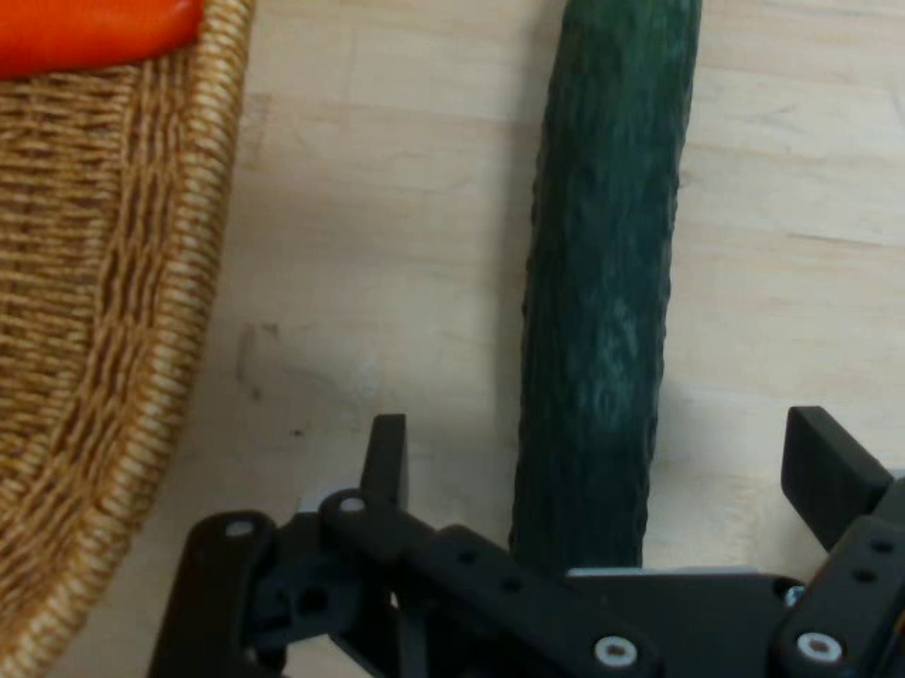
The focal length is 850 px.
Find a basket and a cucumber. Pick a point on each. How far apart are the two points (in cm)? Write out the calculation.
Basket: pixel (118, 154), depth ≈ 23.7 cm
Cucumber: pixel (620, 85), depth ≈ 22.0 cm
Gap in the image plane ≈ 13.6 cm
Depth gap = 23.7 - 22.0 = 1.7 cm
Total distance = √(gap in the image plane² + depth gap²) = √(13.6² + 1.7²) = 13.7 cm
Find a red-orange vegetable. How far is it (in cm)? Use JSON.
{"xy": [45, 34], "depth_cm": 22.3}
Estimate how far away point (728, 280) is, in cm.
24.9
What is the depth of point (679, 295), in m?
0.248
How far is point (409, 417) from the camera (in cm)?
24.0
